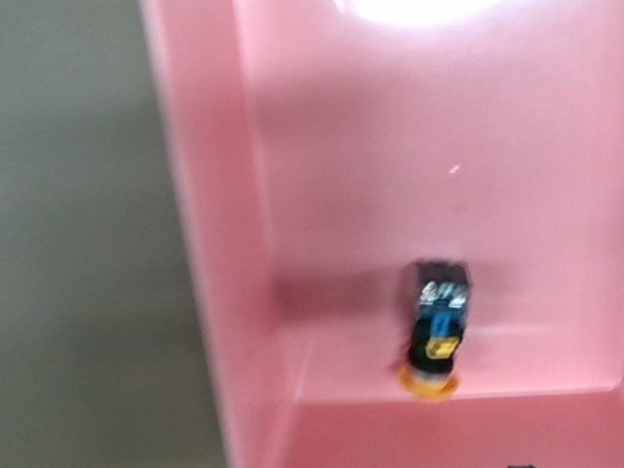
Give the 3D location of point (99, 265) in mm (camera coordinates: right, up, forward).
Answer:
(-130, -20, 375)

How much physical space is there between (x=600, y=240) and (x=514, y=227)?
0.052m

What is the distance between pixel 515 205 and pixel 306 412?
0.189 metres

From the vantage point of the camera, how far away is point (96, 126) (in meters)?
0.345

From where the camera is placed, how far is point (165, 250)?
0.367m

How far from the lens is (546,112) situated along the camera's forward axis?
309 millimetres

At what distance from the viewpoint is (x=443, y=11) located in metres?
0.300

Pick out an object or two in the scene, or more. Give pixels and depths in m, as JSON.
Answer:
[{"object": "bin", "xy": [190, 202], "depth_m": 0.253}, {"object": "button", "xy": [438, 330], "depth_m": 0.329}]

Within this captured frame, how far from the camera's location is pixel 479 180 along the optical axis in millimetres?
328

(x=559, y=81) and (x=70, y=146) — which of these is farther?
(x=70, y=146)

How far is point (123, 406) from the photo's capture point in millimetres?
410

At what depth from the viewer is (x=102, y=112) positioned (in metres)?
0.342

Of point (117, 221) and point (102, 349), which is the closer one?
point (117, 221)

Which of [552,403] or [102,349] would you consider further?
[102,349]

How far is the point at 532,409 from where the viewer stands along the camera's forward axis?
0.355 meters

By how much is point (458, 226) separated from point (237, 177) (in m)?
0.130

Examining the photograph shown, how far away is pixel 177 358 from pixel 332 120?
0.186 metres

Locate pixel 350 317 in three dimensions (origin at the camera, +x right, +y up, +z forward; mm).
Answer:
(25, -53, 368)
